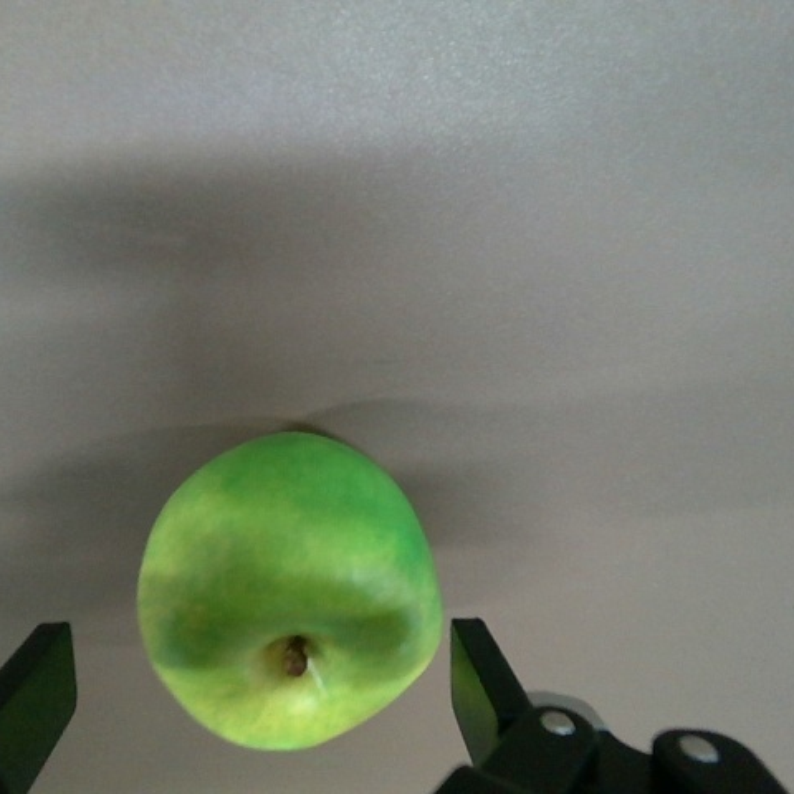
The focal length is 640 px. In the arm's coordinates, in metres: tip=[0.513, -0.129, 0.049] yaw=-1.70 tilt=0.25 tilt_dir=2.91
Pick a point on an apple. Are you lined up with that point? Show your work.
Apple: pixel (291, 589)
Going straight down, the gripper lands at: (262, 632)
Error right in the image ≈ 0.009 m
Error up in the image ≈ 0.018 m
Image right, in the arm's axes = (cos(yaw), sin(yaw)) = (cos(-1.70), sin(-1.70)) = (-0.129, -0.992)
Image up, in the arm's axes = (-sin(yaw), cos(yaw)) = (0.992, -0.129)
Move = error right × image right + error up × image up = 0.009 × (-0.129, -0.992) + 0.018 × (0.992, -0.129) = (0.017, -0.011) m
New position = tip + move = (0.513, -0.129) + (0.017, -0.011) = (0.530, -0.140) m
Length of the move = √(0.017² + (-0.011)²) = 0.02025 m
Lined up (within 0.02 m)? 0.02025 ≥ 0.02, so no
